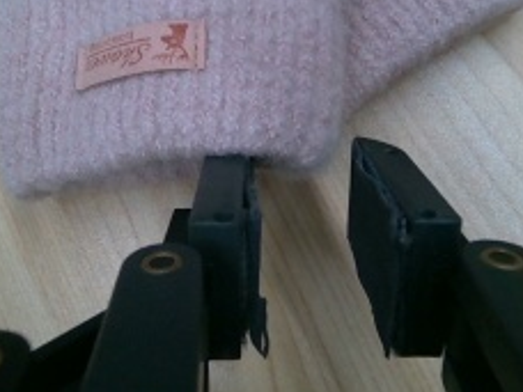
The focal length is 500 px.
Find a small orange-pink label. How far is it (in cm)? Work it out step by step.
Position in the image: (159, 46)
Opposite edges: (79, 63), (205, 40)
Apparent span = √((205 − 79)² + (63 − 40)²) = 128 px
Real span ≈ 3.0 cm
Depth = focal length × real span ÷ apparent span = 500 × 3.0 ÷ 128 = 11.7 cm
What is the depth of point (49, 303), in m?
0.121
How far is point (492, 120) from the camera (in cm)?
12.5
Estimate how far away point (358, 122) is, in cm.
12.7
